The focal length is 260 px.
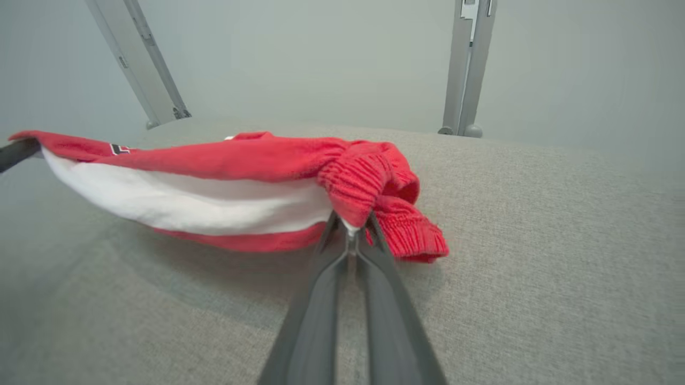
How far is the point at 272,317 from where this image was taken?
0.184m

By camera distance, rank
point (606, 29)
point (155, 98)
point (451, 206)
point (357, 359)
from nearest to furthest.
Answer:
point (357, 359), point (451, 206), point (606, 29), point (155, 98)

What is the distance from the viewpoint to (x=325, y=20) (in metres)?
0.587

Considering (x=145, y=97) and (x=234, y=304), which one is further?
(x=145, y=97)

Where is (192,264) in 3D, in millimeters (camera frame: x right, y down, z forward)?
(-127, 62, 224)

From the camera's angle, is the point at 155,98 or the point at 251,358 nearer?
the point at 251,358

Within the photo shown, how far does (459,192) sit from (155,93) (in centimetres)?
101.6

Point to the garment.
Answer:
[225, 181]

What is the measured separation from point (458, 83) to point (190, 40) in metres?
0.757

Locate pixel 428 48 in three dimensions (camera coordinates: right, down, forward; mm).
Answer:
(184, -301, 546)

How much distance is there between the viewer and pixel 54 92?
24.80 inches

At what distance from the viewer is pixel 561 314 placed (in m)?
0.153

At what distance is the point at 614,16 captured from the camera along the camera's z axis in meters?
0.401

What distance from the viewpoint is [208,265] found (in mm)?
223

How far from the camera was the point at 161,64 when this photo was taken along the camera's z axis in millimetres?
860

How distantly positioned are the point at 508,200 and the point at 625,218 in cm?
8.8

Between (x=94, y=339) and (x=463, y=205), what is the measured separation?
30.6 cm

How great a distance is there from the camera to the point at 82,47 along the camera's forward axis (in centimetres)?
68.2
